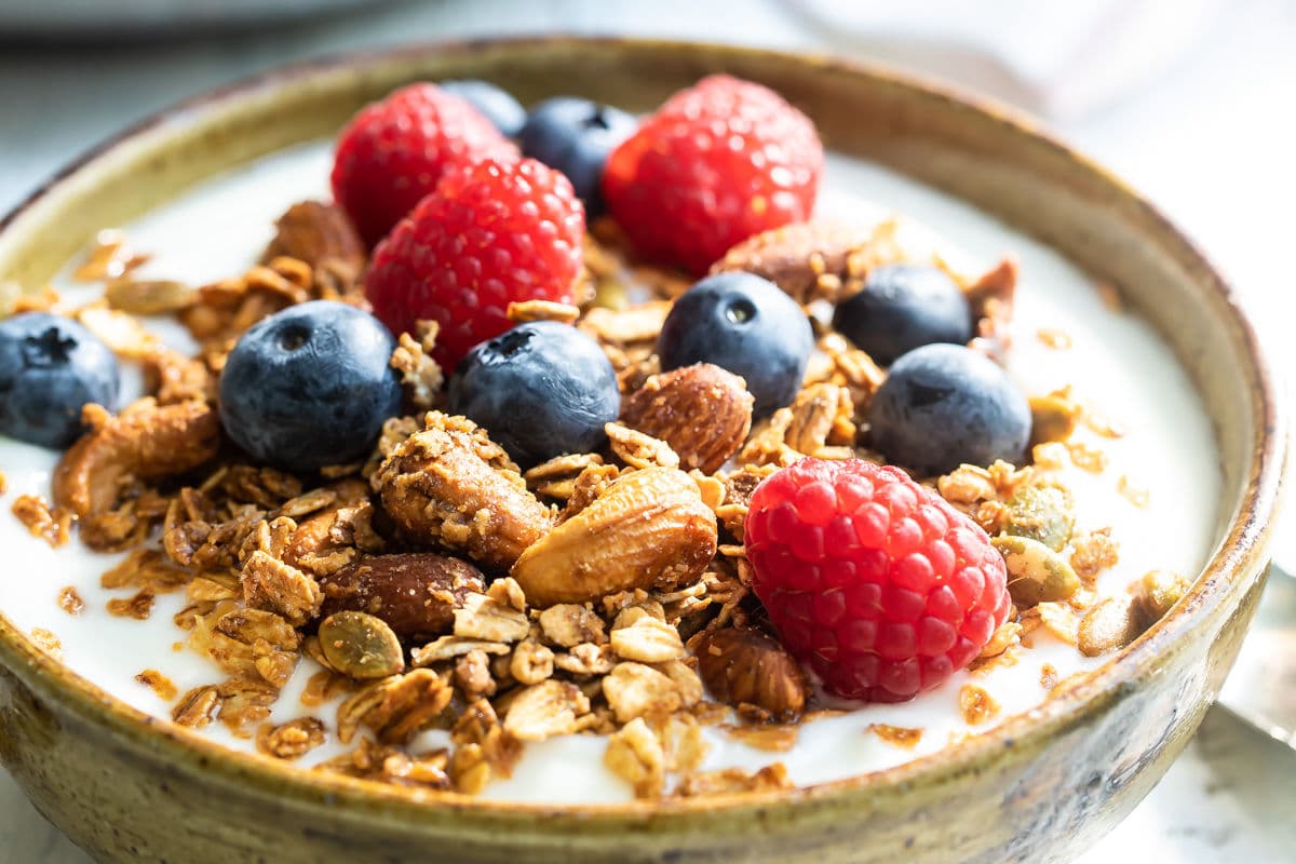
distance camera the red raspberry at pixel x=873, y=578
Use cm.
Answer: 17.9
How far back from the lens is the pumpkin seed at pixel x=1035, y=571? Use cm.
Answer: 19.3
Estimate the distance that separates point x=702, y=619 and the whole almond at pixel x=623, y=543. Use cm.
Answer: 1.0
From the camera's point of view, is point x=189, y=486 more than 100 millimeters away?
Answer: Yes
